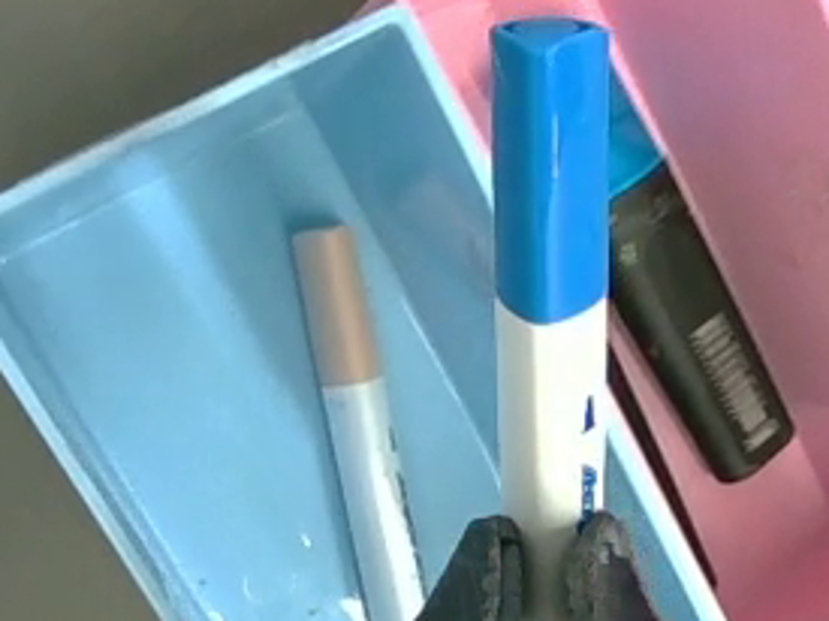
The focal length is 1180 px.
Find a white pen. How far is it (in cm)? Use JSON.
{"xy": [547, 61], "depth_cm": 11.4}
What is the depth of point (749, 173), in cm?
24.9
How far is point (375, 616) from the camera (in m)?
0.244
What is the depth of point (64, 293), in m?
0.219
